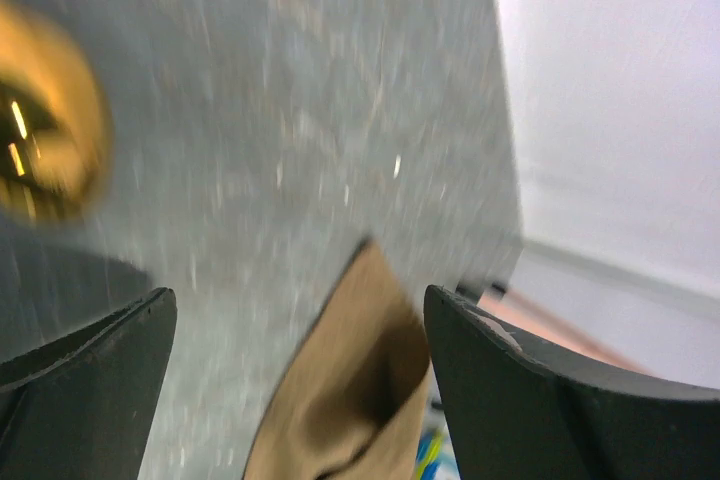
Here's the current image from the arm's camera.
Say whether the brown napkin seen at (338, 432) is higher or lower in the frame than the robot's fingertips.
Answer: lower
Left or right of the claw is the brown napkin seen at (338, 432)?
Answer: right
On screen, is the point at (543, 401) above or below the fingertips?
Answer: below
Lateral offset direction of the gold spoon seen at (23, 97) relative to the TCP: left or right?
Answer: left
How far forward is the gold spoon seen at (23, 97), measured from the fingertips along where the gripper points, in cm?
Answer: 0.6 centimeters
